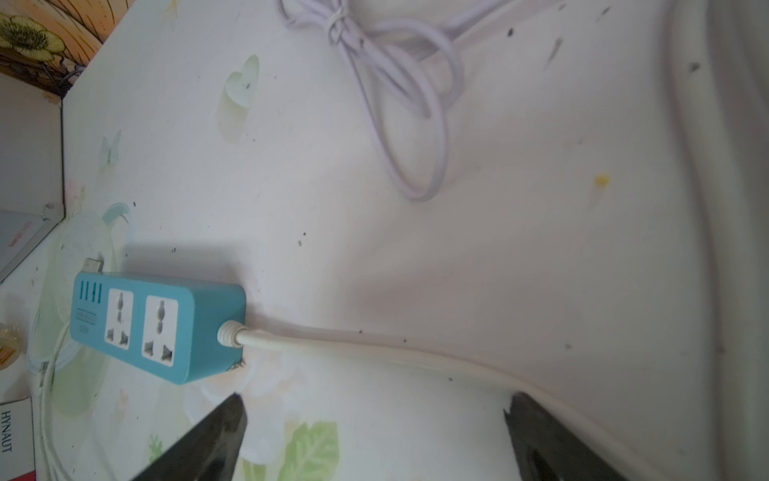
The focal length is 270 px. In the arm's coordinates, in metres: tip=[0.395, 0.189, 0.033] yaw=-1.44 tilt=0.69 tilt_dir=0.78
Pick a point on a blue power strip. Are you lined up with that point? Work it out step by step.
Blue power strip: at (150, 319)
Going straight down, the gripper lands at: (407, 377)
Offset right in the image ≈ -0.149 m
Offset up in the image ≈ 0.018 m
Image right, in the arm's axes = (cos(yaw), sin(yaw)) = (cos(-1.44), sin(-1.44)) = (0.130, -0.991)
Image up, in the arm's axes = (-sin(yaw), cos(yaw)) = (0.991, 0.130)
Move = offset right × image right + offset up × image up = -0.149 × (0.130, -0.991) + 0.018 × (0.991, 0.130) = (-0.002, 0.150) m
Target = tip + move = (0.395, 0.189) + (-0.002, 0.150) = (0.393, 0.339) m
Distance to move = √((-0.002)² + 0.150²) = 0.150 m
Lined up (within 0.02 m)? 0.150 ≥ 0.02, so no
